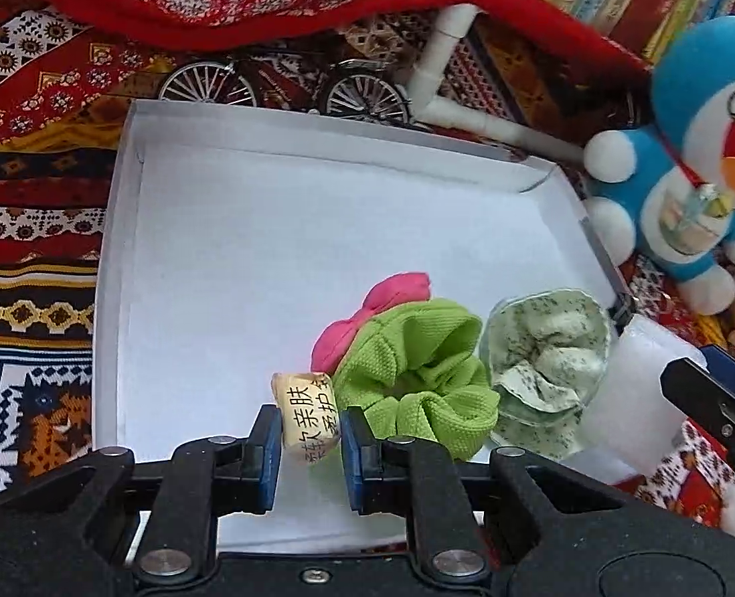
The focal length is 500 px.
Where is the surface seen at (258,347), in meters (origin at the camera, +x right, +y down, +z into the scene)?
(-0.049, 0.022, 0.222)

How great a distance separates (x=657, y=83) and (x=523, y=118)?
0.463 ft

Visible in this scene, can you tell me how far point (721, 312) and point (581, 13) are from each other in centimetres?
32.1

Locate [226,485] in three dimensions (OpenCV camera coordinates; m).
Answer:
(-0.028, 0.038, 0.093)

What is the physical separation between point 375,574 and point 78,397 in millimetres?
166

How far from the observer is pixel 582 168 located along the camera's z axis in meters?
0.440

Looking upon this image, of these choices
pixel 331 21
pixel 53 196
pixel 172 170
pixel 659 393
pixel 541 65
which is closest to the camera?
pixel 659 393

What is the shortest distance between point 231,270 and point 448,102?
0.803 feet

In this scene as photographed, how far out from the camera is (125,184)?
212 mm

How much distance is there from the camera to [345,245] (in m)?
0.275

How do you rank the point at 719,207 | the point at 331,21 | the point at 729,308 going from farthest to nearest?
the point at 729,308 > the point at 719,207 > the point at 331,21

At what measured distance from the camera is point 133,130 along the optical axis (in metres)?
0.236

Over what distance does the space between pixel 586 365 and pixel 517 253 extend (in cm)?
13.8

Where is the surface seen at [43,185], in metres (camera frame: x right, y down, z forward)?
(-0.173, -0.062, 0.224)

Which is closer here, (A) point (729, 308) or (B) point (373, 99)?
(B) point (373, 99)

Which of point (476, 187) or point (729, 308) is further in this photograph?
point (729, 308)

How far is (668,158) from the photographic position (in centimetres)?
32.6

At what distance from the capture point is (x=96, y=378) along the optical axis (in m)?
0.154

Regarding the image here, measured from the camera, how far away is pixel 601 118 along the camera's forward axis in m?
0.405

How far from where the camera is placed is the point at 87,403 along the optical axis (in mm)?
177

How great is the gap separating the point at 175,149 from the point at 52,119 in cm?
8.9

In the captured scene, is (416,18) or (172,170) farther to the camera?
(416,18)

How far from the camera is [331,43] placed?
326 millimetres
